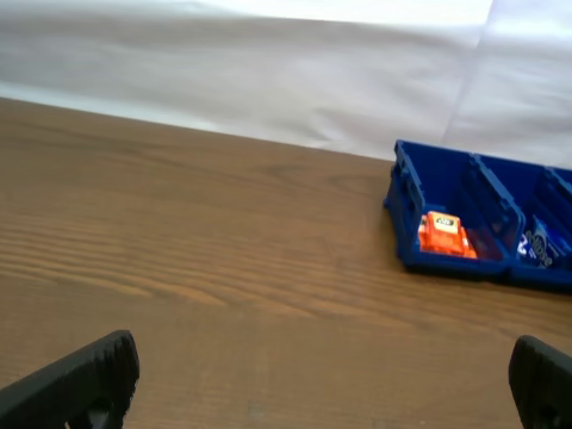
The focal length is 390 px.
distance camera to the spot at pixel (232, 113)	0.590 metres
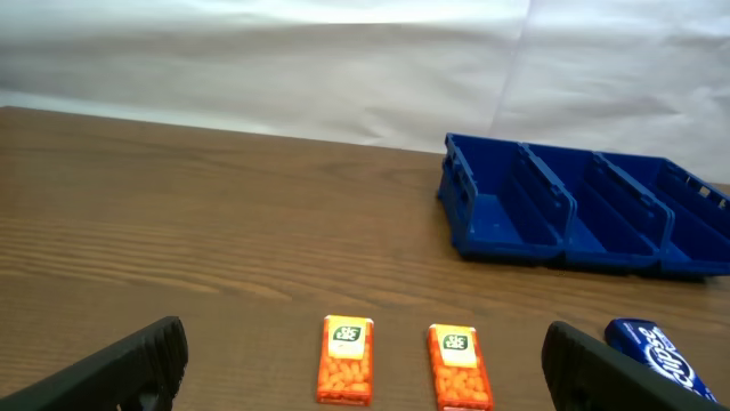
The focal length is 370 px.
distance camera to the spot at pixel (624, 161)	0.478 metres
